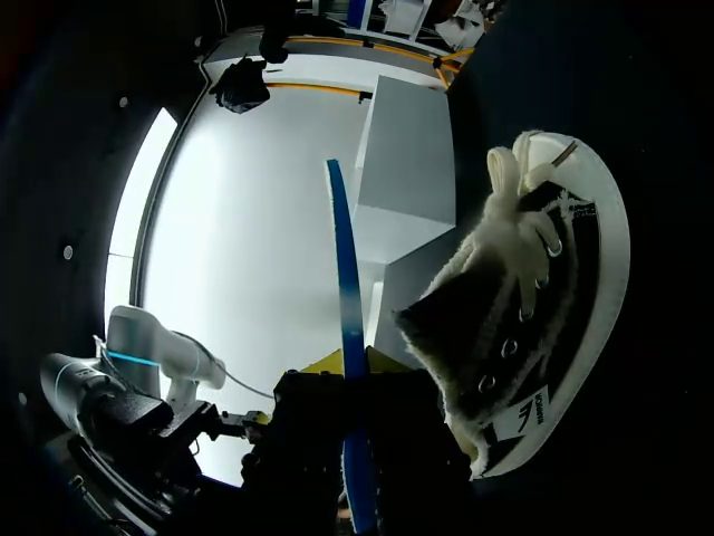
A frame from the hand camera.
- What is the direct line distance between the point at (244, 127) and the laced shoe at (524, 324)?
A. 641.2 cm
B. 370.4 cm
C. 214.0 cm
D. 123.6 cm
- C
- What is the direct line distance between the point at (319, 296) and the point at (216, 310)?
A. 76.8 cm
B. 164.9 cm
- A
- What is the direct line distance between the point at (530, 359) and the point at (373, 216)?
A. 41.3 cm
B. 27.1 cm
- B
